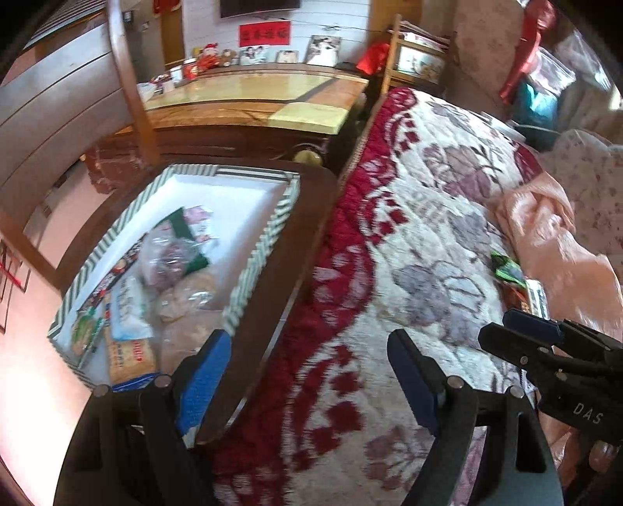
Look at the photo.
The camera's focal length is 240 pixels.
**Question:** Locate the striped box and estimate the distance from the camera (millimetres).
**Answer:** x=253, y=269, 217 mm

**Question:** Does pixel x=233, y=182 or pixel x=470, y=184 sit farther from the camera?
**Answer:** pixel x=470, y=184

